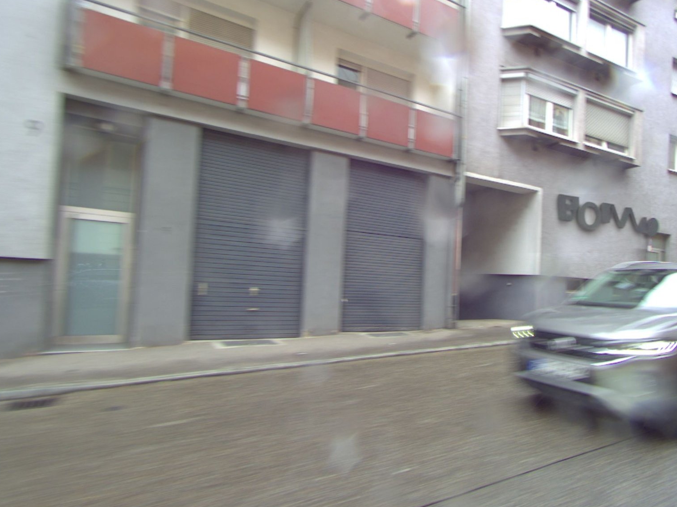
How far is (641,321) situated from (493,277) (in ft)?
33.3

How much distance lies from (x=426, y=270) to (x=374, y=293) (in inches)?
61.1

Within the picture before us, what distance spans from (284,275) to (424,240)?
3731 mm

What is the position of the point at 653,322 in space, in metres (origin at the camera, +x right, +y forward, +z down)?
(2.96, 3.93, 0.62)

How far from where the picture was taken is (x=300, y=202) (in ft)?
31.3

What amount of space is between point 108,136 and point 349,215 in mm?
4934

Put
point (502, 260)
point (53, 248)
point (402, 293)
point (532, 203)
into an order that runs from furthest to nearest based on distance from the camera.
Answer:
point (502, 260)
point (532, 203)
point (402, 293)
point (53, 248)

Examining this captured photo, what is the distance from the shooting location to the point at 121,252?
859 cm

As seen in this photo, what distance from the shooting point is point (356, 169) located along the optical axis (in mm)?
10105

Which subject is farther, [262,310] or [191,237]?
[262,310]

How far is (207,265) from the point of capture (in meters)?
8.60

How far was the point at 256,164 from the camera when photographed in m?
9.12

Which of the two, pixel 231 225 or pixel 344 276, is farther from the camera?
pixel 344 276

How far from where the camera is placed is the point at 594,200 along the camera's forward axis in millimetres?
13966

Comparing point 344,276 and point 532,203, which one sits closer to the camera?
point 344,276

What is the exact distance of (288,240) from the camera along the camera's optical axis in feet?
30.6

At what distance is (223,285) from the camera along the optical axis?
8767 mm

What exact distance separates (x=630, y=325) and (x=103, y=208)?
8.51 m

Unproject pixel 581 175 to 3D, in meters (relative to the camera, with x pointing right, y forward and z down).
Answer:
(7.66, 13.38, -2.37)

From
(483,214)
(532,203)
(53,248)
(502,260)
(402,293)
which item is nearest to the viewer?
(53,248)

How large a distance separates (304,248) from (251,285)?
54.0 inches

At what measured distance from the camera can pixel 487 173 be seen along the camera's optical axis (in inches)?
462

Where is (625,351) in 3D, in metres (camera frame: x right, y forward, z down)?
(2.73, 3.99, 0.90)
